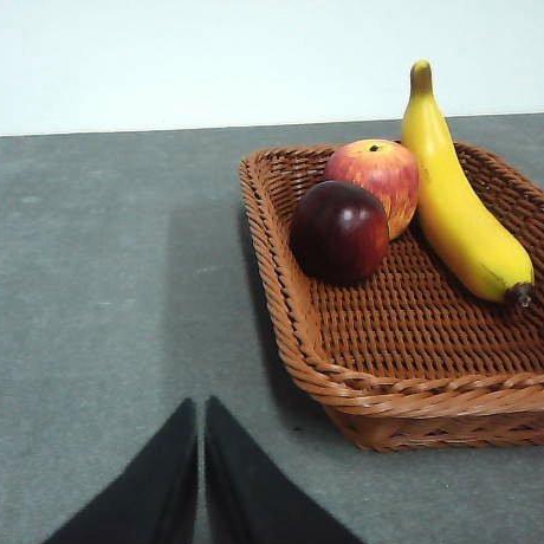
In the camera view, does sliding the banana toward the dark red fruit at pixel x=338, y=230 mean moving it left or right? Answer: Left.
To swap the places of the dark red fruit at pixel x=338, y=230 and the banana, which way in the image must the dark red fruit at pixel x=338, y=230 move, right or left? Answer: Right.
